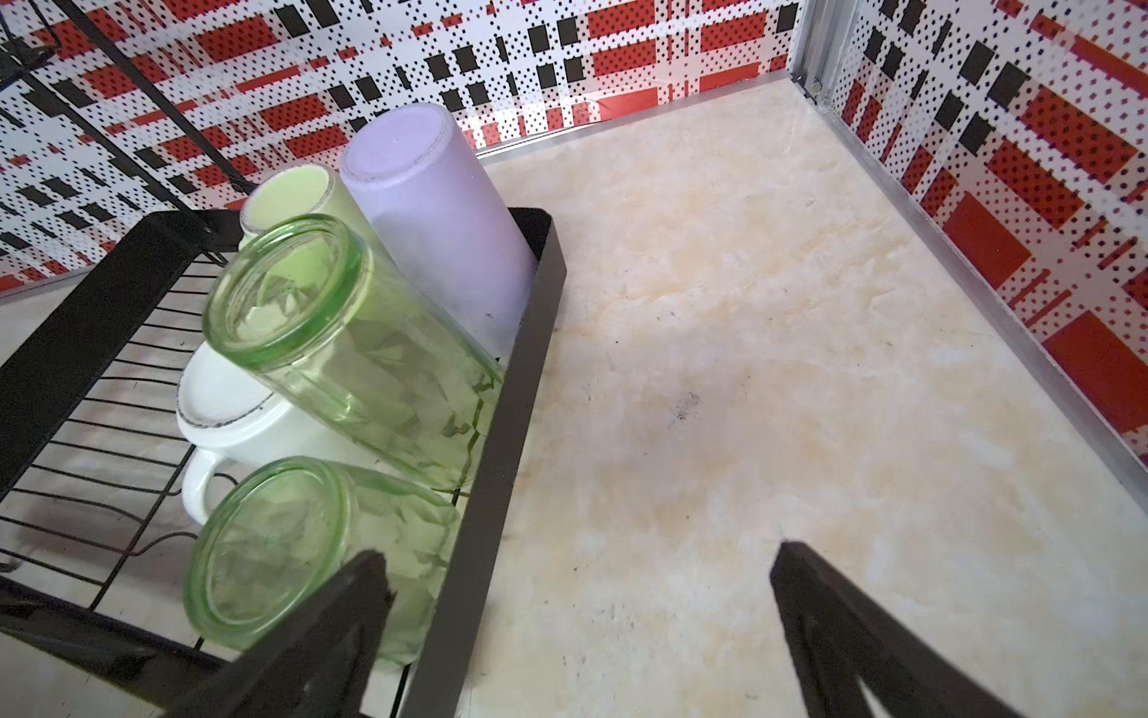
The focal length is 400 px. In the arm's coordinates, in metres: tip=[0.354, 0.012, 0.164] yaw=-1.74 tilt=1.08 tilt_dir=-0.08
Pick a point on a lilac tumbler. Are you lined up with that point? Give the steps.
Lilac tumbler: at (412, 173)
Going straight down, the gripper lands at: (629, 622)
Error right in the image ≈ -0.078 m
Error up in the image ≈ 0.157 m
Image right, in the arm's axes = (cos(yaw), sin(yaw)) = (cos(-1.74), sin(-1.74)) = (-0.168, -0.986)
Image up, in the arm's axes = (-sin(yaw), cos(yaw)) = (0.986, -0.168)
Move = error right * image right + error up * image up = -0.078 * (-0.168, -0.986) + 0.157 * (0.986, -0.168) = (0.168, 0.051) m
New position = tip + move = (0.354, 0.012) + (0.168, 0.051) = (0.522, 0.063) m
Length of the move = sqrt(0.168^2 + 0.051^2) = 0.176 m
Lined up (within 0.02 m)? 0.176 >= 0.02, so no
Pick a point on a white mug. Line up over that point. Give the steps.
White mug: at (237, 420)
Going straight down, the gripper lands at: (629, 622)
Error right in the image ≈ -0.182 m
Error up in the image ≈ 0.074 m
Image right, in the arm's axes = (cos(yaw), sin(yaw)) = (cos(-1.74), sin(-1.74)) = (-0.168, -0.986)
Image up, in the arm's axes = (-sin(yaw), cos(yaw)) = (0.986, -0.168)
Move = error right * image right + error up * image up = -0.182 * (-0.168, -0.986) + 0.074 * (0.986, -0.168) = (0.104, 0.167) m
New position = tip + move = (0.354, 0.012) + (0.104, 0.167) = (0.458, 0.179) m
Length of the move = sqrt(0.104^2 + 0.167^2) = 0.197 m
Lined up before the move (within 0.02 m)? 0.197 >= 0.02, so no
